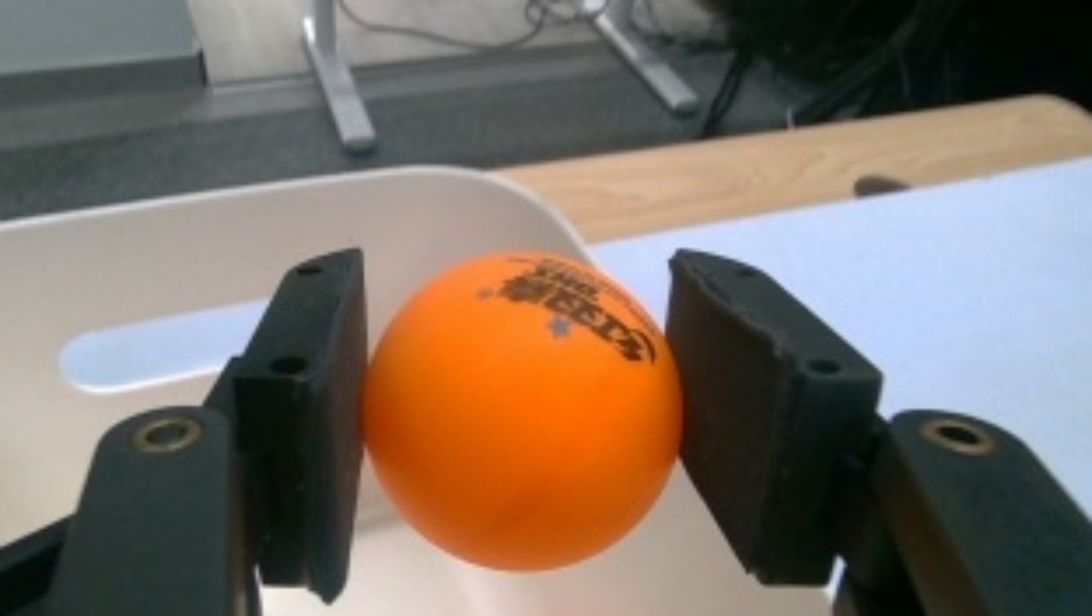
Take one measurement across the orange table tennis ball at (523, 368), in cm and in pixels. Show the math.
Actual size ≈ 4.4 cm
Opposite edges: (523, 253), (523, 568)
Size in the image = 568 - 253 = 315 px
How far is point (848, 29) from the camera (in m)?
1.672
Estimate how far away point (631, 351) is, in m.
0.100
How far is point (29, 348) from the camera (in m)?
0.196
